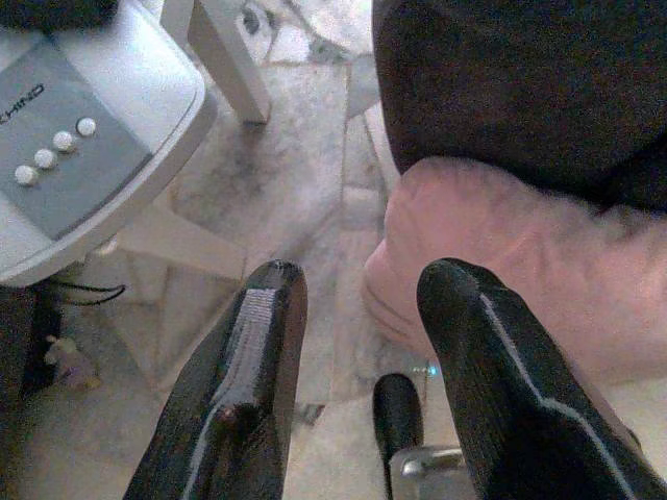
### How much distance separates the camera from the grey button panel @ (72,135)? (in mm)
310

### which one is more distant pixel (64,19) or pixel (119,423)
pixel (119,423)

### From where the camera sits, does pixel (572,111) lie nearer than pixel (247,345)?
nope

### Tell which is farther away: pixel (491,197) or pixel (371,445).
pixel (371,445)

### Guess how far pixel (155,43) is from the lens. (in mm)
336

